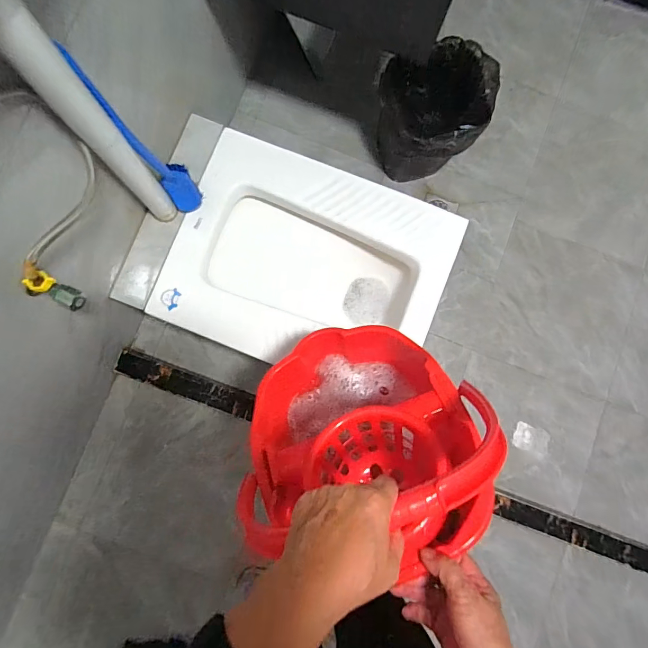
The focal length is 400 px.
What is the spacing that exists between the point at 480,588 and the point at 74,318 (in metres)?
0.815

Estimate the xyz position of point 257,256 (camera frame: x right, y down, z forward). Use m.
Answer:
(-0.167, -0.168, 0.993)

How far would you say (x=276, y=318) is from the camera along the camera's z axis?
85.4cm

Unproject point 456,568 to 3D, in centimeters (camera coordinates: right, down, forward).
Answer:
(13.3, 24.6, 40.1)

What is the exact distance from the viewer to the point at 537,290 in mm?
1177

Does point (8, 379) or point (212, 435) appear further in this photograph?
point (212, 435)

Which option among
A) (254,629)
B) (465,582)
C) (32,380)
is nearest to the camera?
(254,629)

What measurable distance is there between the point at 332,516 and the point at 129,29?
0.784m

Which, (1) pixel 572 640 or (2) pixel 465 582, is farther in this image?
(1) pixel 572 640

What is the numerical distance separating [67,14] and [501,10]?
4.629 feet

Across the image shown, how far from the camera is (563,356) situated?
1.144 metres

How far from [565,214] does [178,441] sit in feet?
4.262

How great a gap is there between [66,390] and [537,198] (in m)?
1.384

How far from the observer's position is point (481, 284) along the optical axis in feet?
3.782

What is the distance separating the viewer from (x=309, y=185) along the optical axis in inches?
37.04

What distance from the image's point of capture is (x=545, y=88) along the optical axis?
3.974 ft

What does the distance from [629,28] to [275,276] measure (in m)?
1.346

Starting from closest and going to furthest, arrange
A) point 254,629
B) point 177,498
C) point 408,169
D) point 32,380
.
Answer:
point 254,629, point 32,380, point 177,498, point 408,169

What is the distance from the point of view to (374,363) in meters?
0.722

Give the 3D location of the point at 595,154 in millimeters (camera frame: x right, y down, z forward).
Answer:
(808, -505, 1186)

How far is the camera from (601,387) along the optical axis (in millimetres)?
1143

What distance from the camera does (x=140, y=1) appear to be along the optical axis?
2.137ft

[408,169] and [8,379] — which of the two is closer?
[8,379]
